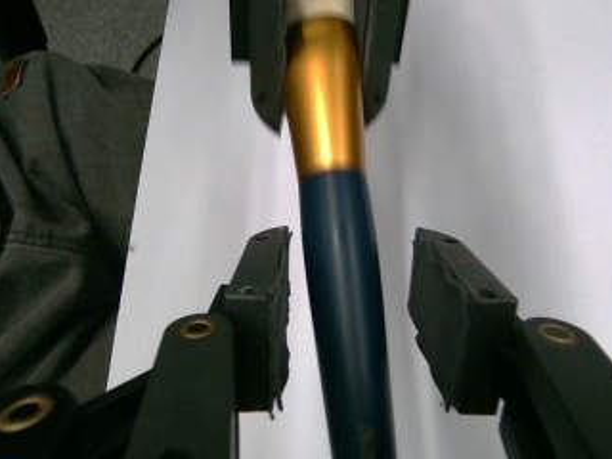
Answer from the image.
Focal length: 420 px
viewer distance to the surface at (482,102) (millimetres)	223
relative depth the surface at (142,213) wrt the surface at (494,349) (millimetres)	122
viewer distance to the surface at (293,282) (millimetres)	185
